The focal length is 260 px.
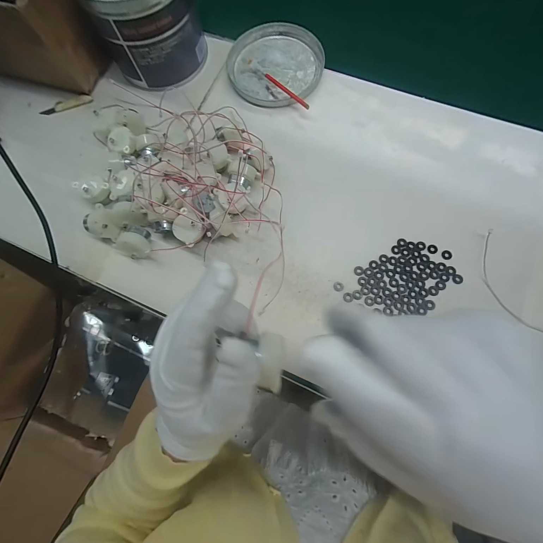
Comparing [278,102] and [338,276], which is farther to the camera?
[278,102]

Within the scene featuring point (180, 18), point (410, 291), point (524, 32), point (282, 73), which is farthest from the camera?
point (524, 32)

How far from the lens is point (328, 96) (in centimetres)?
34.4

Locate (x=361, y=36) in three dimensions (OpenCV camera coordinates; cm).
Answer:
(28.0, -72.7, 81.7)

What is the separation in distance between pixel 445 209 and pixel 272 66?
0.982ft

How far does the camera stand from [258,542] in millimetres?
194

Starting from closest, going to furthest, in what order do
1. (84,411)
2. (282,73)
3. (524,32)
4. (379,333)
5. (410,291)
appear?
(379,333) → (410,291) → (282,73) → (84,411) → (524,32)

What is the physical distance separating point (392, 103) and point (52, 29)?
413 millimetres

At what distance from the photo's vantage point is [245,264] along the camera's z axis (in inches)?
11.85

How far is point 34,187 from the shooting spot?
1.126 ft

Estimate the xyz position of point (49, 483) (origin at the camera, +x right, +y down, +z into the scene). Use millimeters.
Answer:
(-426, 408, 507)

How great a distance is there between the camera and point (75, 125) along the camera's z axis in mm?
363

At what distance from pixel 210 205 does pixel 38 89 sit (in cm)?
35.7

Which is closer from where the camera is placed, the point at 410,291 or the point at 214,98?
the point at 410,291

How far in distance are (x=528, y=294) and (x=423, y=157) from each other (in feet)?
0.62

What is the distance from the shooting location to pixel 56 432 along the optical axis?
531mm

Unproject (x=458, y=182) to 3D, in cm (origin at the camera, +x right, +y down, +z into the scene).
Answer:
(22.2, -10.5, 31.3)

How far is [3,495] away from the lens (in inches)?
17.68

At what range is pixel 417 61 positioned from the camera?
2.733 feet

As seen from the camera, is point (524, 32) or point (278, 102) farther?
point (524, 32)

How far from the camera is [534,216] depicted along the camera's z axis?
287 millimetres

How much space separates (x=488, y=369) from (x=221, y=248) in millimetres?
254

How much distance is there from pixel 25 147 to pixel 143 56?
201mm
